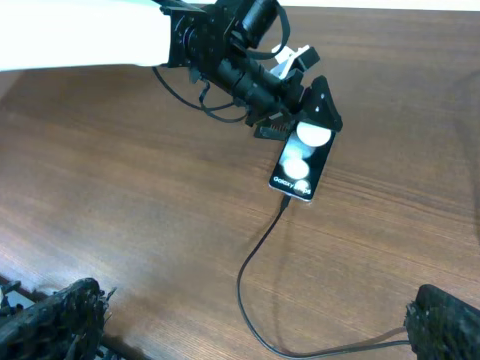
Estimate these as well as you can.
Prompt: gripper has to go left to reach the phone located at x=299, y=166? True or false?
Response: False

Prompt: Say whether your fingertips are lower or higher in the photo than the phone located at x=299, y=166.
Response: Lower

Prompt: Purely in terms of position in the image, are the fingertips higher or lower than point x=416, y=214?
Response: Lower

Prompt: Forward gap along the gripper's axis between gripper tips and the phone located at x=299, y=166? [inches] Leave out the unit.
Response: 16.3

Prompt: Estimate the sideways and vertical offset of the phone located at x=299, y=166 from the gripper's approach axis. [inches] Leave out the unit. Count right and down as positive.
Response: (2.4, 5.0)

